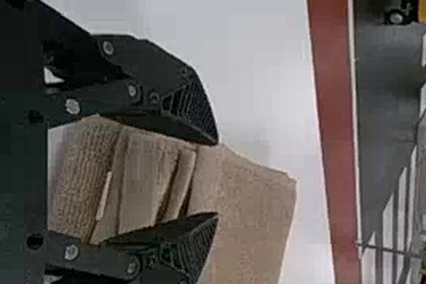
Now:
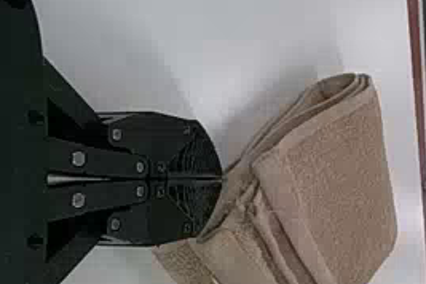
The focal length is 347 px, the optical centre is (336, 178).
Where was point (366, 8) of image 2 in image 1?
[271, 106]
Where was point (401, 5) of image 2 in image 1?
[309, 100]
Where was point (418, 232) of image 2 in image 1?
out of view
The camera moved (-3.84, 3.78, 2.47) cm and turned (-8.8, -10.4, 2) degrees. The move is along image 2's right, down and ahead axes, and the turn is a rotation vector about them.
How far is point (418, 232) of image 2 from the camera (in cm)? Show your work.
In image 1: out of view, so can't triangulate
Estimated depth ~ 65.1 cm
